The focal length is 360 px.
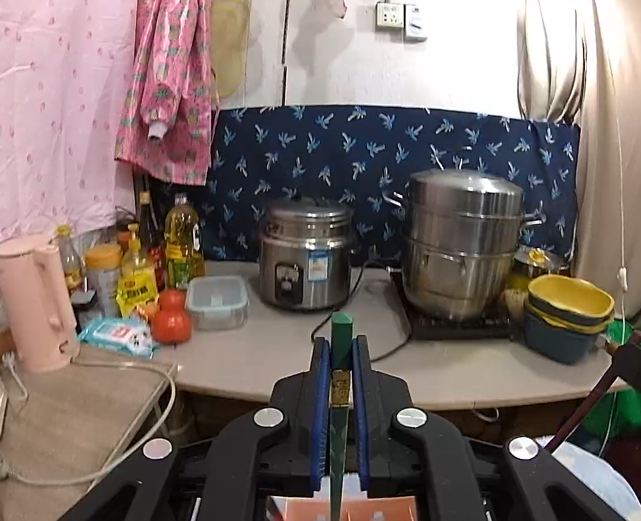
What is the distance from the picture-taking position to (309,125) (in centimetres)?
101.7

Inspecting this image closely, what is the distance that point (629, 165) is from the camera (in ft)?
2.498

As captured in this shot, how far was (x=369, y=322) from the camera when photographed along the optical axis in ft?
2.884

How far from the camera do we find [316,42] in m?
1.034

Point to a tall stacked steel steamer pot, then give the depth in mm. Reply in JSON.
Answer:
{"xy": [463, 247], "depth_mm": 710}

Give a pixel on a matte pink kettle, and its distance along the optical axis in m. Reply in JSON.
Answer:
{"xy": [38, 300], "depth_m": 0.507}

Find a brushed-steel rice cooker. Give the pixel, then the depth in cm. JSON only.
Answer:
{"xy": [307, 253], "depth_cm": 83.8}

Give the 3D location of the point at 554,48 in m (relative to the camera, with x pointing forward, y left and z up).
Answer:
(0.830, -0.735, 0.673)

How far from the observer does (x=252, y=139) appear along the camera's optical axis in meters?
1.050

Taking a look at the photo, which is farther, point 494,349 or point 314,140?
point 314,140

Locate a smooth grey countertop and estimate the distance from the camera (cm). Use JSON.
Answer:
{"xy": [280, 354], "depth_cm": 73.4}

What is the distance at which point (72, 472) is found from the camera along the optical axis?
347 millimetres

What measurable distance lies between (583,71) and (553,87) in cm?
12.3

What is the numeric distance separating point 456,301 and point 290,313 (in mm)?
404

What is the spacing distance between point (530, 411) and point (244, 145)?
1091 mm

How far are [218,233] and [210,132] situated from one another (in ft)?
1.176

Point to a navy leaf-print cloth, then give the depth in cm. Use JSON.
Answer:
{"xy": [398, 153], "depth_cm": 101.8}

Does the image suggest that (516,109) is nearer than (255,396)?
No

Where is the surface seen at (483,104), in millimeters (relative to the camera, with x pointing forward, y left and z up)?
(1051, -543, 522)

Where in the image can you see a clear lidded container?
(217,303)

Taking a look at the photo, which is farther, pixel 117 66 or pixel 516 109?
pixel 516 109

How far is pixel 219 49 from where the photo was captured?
104.6 cm

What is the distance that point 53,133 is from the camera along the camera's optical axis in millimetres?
660
